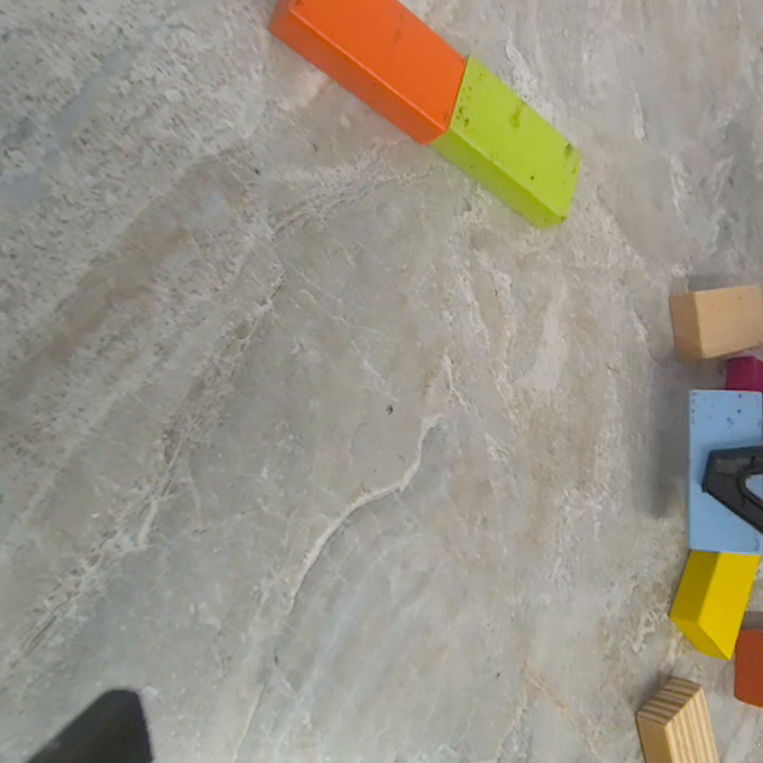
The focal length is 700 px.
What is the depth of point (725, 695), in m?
0.323
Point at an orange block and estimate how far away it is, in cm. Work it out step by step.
Position in the image: (343, 20)
Opposite edges: (341, 83), (402, 4)
Span in pixels = √((402 − 341)² + (83 − 4)²) = 100 px
Actual span ≈ 3.2 cm
Depth = focal length × actual span / span in pixels = 700 × 3.2 / 100 = 22.4 cm
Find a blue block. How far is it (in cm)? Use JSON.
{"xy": [724, 423], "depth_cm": 30.4}
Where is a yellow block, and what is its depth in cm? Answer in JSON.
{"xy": [710, 605], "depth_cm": 29.8}
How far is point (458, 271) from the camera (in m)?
0.247
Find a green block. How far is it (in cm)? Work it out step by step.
Position in the image: (502, 141)
Opposite edges: (479, 182), (538, 113)
Span in pixels = √((538 − 479)² + (182 − 113)²) = 91 px
Actual span ≈ 3.4 cm
Depth = focal length × actual span / span in pixels = 700 × 3.4 / 91 = 26.2 cm
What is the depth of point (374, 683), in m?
0.210
